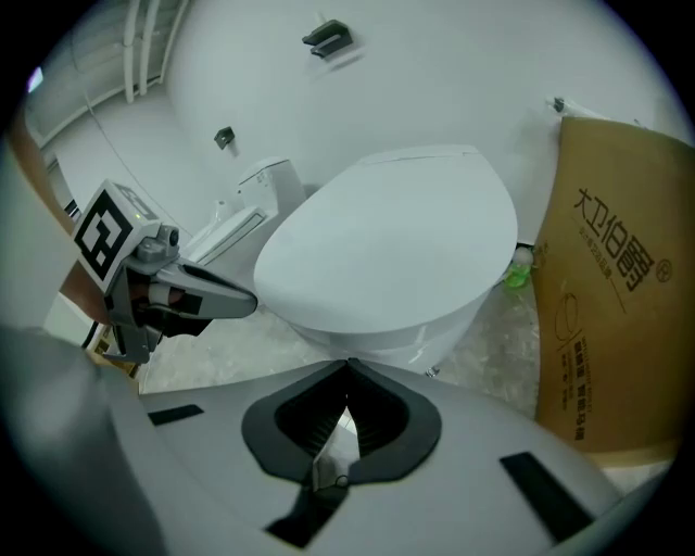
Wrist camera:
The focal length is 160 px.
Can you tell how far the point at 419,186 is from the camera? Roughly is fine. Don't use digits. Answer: twenty-two centimetres
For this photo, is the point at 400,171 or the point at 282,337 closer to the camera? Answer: the point at 400,171
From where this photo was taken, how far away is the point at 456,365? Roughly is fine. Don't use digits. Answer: forty-three centimetres
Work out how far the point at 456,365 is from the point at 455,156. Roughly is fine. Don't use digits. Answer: fifty-nine centimetres
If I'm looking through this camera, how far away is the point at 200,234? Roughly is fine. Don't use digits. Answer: one hundred twenty-two centimetres
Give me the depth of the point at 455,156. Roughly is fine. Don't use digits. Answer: thirty centimetres
